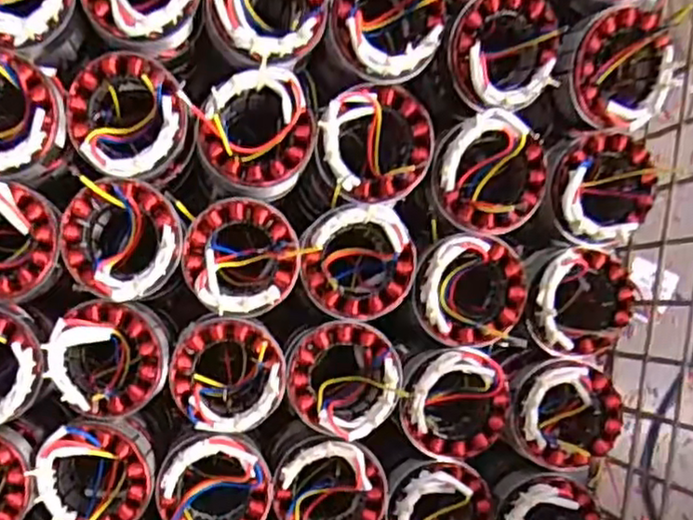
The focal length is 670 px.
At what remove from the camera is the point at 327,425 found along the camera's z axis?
0.492 metres

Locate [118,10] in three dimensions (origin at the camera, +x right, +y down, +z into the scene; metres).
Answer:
(-0.162, -0.172, 0.484)

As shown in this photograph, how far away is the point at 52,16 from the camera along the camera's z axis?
18.74 inches

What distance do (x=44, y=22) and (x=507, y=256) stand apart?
380mm

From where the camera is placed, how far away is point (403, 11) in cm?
57.2

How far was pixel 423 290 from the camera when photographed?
524mm

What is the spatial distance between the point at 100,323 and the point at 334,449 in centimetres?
19.8

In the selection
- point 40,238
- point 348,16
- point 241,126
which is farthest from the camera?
point 241,126

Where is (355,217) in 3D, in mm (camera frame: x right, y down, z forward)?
(4, -29, 517)

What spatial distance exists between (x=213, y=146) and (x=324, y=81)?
0.431 feet

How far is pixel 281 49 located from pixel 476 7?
0.491 feet

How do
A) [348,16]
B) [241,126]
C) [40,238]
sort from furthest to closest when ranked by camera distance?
[241,126]
[348,16]
[40,238]

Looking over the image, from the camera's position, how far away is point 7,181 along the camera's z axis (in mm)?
468

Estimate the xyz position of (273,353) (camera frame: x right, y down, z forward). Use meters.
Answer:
(-0.056, 0.073, 0.503)

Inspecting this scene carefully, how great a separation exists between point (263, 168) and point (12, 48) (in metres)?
0.198

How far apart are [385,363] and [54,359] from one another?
246 millimetres

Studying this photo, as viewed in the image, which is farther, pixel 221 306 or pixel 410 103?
pixel 410 103

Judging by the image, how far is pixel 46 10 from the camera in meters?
0.472

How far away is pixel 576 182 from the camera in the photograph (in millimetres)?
555

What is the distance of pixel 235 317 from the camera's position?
49.7 cm

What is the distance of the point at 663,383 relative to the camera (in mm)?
996

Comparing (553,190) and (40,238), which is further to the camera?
(553,190)

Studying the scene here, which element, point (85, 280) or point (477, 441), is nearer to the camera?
point (85, 280)
